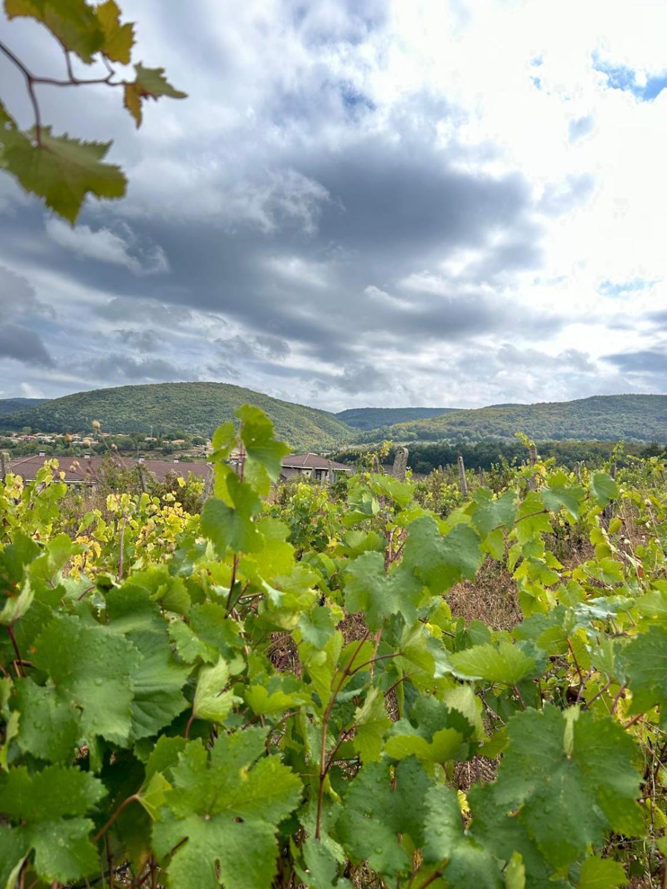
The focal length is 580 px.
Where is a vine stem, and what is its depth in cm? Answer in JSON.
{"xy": [324, 734], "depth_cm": 66.3}
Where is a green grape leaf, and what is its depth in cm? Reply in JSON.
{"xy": [569, 780], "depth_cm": 57.9}
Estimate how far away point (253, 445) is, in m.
0.632
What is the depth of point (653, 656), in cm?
61.6
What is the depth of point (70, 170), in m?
0.471
